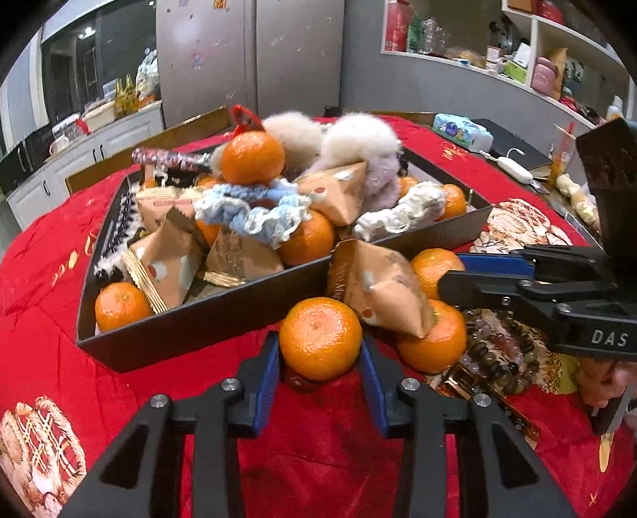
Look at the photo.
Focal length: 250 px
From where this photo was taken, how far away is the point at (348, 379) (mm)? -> Roughly 114 mm.
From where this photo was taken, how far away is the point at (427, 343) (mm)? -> Roughly 104 mm.
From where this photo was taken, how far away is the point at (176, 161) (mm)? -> Roughly 162 mm.
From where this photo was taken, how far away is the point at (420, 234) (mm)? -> Roughly 143 mm.
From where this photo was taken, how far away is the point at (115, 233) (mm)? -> Roughly 147 mm.
